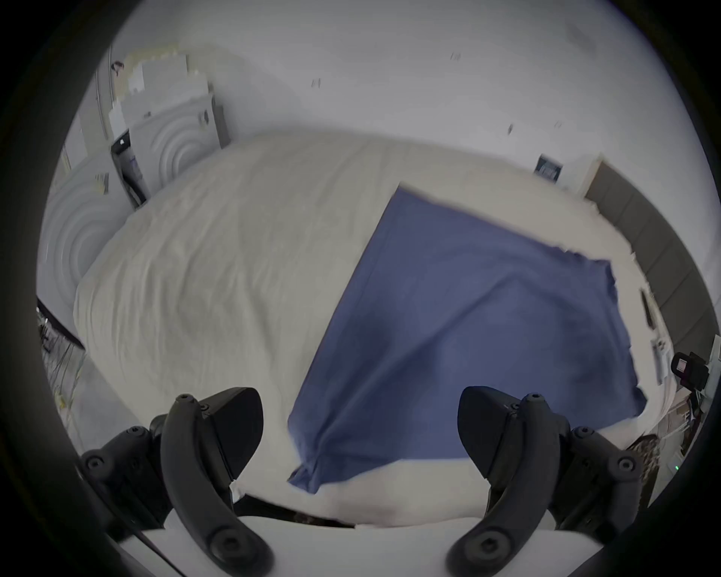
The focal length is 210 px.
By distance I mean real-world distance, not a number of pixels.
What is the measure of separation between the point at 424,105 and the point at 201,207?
3.344 feet

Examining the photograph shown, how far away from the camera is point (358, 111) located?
2.666 feet

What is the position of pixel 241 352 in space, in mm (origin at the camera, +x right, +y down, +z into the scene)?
(-142, 75, 220)

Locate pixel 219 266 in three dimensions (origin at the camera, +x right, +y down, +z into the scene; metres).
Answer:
(-0.229, -0.036, 0.295)

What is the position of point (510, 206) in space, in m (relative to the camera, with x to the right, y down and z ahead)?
(0.401, -0.221, 0.452)

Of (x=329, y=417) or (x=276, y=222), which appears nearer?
(x=329, y=417)

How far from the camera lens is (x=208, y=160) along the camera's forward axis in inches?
26.08

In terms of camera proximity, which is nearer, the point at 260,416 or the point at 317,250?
the point at 260,416

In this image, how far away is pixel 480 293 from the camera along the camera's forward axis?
0.282 m

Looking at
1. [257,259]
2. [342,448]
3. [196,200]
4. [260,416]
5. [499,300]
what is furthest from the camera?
[196,200]

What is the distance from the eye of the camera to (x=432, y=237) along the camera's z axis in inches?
13.63

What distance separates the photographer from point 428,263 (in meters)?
0.309

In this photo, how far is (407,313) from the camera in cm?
26.0

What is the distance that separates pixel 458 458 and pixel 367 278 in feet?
0.814

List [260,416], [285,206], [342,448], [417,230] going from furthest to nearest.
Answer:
[285,206], [417,230], [342,448], [260,416]

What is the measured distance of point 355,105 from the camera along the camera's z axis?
0.792 metres

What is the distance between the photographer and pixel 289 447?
164 mm

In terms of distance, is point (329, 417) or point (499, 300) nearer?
point (329, 417)

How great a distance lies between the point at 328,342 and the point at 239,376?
11.2 cm

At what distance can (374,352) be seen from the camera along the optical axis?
23.0 centimetres

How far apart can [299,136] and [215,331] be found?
37.38 inches

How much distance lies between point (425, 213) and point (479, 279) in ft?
0.557

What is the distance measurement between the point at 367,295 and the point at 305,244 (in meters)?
0.136
